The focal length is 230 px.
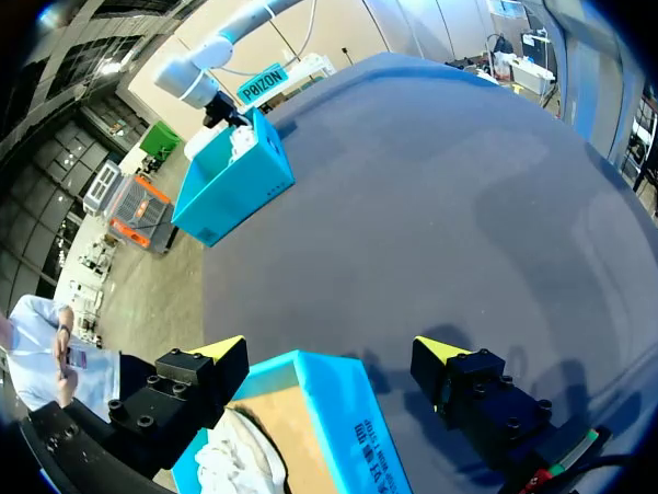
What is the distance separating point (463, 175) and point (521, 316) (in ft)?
0.799

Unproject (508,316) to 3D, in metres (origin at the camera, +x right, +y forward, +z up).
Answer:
(0.222, 0.213, -0.084)

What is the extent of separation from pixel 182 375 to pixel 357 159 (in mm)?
487

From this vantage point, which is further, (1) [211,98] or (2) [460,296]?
(1) [211,98]

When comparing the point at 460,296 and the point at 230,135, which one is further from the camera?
the point at 230,135

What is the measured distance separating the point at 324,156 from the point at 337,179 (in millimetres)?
106

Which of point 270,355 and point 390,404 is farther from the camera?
point 270,355

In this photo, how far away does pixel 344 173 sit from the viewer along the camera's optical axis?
46.6cm

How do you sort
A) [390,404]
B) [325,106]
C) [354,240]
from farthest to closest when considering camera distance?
[325,106] → [354,240] → [390,404]

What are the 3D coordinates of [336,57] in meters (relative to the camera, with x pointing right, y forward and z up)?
(0.065, 1.604, 1.748)

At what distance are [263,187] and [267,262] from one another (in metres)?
0.182

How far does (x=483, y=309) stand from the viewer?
0.770ft

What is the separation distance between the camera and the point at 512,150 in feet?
0.989

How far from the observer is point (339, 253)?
0.378 meters

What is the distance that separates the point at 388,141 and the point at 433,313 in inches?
14.45

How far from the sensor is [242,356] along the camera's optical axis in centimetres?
10.1

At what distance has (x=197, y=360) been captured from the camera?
0.226 feet

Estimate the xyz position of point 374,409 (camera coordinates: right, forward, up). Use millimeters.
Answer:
(55, 224, -193)

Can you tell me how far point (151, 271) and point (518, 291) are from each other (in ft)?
12.979

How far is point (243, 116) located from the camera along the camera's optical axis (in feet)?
2.123

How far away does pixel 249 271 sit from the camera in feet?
1.520

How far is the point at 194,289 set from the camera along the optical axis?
6.323 ft

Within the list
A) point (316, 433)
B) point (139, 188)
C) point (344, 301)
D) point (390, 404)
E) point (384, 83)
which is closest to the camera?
point (316, 433)
